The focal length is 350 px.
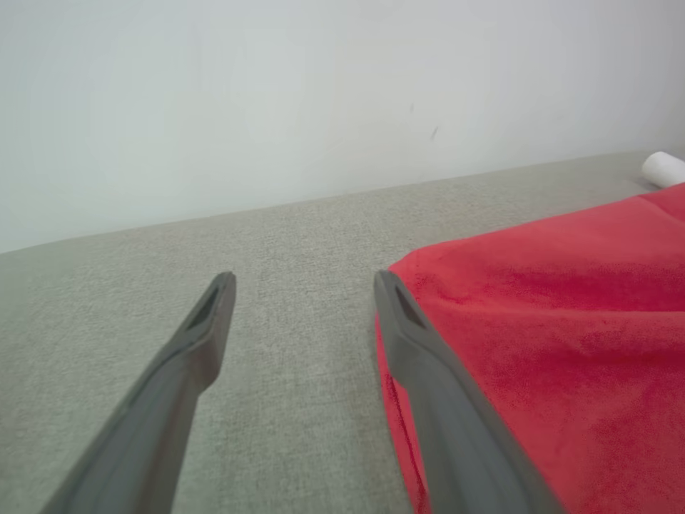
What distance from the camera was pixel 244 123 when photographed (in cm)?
40.9

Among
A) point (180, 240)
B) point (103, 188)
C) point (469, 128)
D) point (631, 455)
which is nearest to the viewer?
point (631, 455)

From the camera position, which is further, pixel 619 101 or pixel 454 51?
pixel 619 101

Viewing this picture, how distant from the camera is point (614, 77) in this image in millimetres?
485

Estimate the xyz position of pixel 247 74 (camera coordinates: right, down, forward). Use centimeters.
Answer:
(-10.7, -20.4, 38.2)

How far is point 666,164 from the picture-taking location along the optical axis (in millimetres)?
315

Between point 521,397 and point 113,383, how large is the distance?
0.621ft

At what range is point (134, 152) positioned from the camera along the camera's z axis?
394mm

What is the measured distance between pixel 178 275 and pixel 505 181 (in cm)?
28.7

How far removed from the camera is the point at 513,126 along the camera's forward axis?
494mm

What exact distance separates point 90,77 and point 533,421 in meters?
0.479

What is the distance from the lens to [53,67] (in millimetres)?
329

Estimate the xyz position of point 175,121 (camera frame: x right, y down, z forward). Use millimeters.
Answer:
(-195, -160, 388)

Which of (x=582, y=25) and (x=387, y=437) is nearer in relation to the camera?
(x=387, y=437)

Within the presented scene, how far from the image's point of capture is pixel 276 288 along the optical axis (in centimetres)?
21.0

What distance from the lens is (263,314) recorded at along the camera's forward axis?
193 millimetres

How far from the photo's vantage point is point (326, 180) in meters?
0.474

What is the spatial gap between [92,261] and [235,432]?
211 mm

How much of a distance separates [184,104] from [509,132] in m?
0.420

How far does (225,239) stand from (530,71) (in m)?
0.432

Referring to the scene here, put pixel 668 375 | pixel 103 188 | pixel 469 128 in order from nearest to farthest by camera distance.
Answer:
pixel 668 375
pixel 103 188
pixel 469 128

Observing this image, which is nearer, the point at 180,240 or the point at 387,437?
the point at 387,437

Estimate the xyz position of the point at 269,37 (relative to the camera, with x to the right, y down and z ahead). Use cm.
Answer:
(-7.9, -23.6, 36.9)
